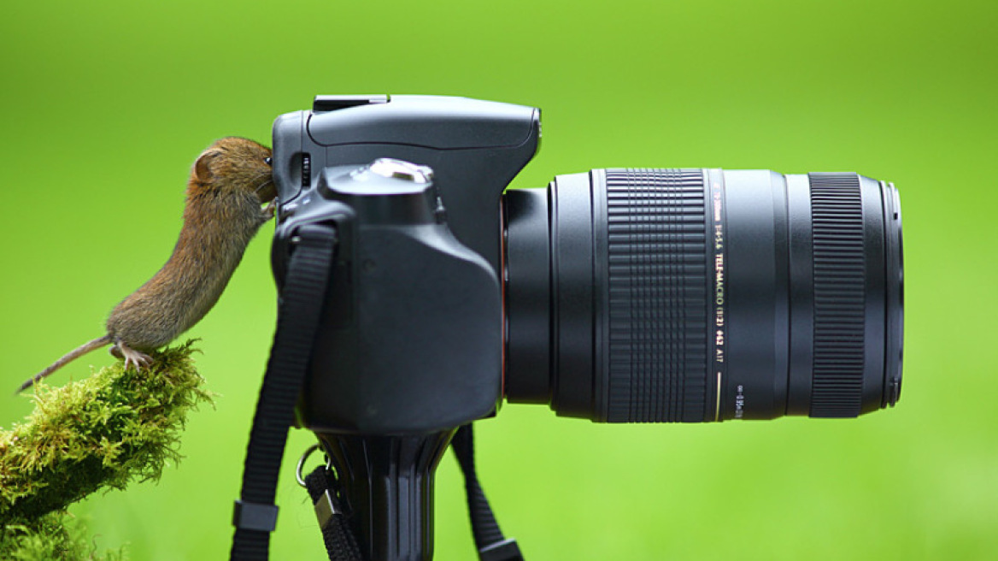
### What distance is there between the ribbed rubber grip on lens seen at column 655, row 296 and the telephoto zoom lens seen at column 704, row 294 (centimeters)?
Just about 1.4cm.

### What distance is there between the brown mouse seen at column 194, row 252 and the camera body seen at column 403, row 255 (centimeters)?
Just about 9.5cm.

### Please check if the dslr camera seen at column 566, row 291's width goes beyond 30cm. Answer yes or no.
no

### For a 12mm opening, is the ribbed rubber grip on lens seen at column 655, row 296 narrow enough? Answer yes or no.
no

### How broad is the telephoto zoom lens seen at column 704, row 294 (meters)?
About 0.075m across.

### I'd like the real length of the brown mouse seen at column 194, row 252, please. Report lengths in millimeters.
Looks like 109mm.

